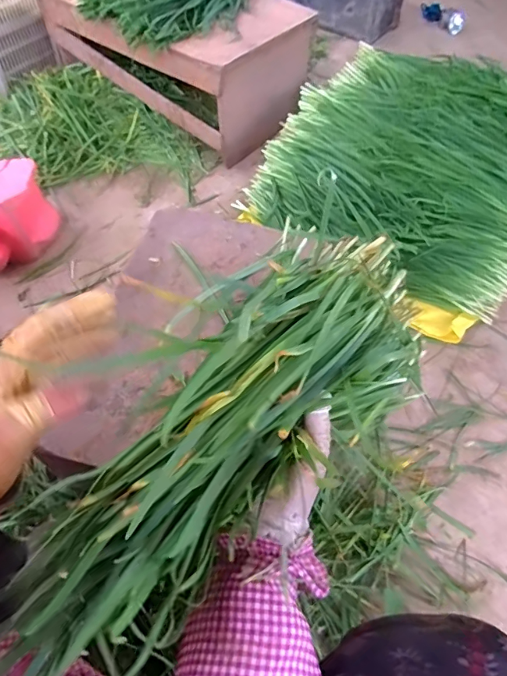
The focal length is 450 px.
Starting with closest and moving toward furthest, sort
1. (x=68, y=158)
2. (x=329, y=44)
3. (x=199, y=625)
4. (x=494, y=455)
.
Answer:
(x=199, y=625)
(x=494, y=455)
(x=68, y=158)
(x=329, y=44)

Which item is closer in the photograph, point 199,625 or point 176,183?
point 199,625

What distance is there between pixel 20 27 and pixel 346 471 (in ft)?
4.504

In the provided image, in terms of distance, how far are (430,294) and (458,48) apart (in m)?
1.219

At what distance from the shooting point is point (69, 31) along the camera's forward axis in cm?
117.7

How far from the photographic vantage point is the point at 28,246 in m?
0.961

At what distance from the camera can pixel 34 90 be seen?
3.749 ft

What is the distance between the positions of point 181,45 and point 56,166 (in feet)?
1.298

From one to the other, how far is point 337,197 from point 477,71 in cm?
61.2

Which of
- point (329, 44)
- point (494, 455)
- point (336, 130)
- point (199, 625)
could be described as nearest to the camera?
point (199, 625)

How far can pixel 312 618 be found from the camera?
1.951ft

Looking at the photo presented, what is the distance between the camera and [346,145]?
0.970 m

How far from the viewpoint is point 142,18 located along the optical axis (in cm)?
97.4

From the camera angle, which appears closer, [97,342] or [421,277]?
[97,342]

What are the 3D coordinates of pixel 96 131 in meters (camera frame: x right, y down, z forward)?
(-0.390, -0.516, 1.175)

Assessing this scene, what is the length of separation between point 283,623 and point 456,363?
683 mm

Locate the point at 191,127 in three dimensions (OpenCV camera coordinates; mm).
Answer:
(-147, -505, 1112)

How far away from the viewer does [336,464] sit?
2.372 feet

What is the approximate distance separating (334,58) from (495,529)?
1.517 meters

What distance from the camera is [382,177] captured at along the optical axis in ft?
2.942

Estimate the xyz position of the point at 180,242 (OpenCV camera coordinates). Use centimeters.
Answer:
(-11.4, -15.0, 72.6)

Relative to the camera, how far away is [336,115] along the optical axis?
1.022 m

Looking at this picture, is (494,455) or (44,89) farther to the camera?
(44,89)
